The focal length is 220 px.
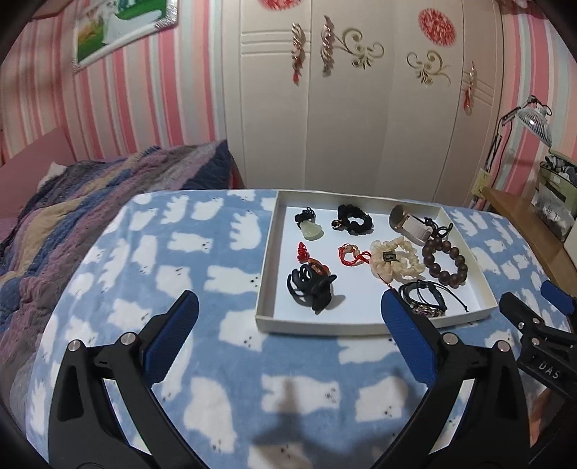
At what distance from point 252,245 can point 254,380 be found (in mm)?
190

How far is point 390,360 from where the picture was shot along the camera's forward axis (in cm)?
19.3

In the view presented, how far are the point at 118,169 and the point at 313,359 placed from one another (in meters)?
1.53

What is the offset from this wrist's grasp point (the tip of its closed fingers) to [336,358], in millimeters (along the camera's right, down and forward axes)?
(51, 98, 70)

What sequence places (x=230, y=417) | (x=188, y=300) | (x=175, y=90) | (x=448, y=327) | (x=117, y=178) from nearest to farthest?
(x=188, y=300), (x=230, y=417), (x=448, y=327), (x=117, y=178), (x=175, y=90)

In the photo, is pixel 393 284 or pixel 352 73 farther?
pixel 352 73

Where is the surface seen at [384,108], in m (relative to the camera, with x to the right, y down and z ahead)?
(0.459, -0.580, 0.879)

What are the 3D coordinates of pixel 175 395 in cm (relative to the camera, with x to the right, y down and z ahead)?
(-11.3, 16.5, 15.4)

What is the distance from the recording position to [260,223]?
360mm

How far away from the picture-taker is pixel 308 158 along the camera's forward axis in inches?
42.27

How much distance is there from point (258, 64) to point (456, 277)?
1.03 m

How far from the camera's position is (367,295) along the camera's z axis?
259 mm

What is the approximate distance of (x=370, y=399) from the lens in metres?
0.16

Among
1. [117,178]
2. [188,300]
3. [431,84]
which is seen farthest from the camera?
[117,178]

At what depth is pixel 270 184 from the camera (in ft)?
3.85

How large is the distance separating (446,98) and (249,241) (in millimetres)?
1191

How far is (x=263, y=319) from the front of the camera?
19.9 cm

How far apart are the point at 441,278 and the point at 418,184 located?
104.2 centimetres

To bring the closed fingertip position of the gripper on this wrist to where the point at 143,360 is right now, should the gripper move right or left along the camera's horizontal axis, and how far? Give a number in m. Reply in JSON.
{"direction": "left", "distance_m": 0.051}

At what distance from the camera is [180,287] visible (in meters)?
0.26

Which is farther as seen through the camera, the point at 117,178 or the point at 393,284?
the point at 117,178

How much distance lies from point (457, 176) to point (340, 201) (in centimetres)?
116.6

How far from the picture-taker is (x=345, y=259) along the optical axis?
0.31 meters

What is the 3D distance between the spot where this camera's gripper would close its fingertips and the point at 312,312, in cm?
12.9

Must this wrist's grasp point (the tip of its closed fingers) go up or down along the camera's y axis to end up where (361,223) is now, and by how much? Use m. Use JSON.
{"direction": "up", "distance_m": 0.047}

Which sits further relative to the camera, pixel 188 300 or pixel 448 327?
pixel 448 327

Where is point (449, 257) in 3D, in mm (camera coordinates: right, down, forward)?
(277, 47, 308)
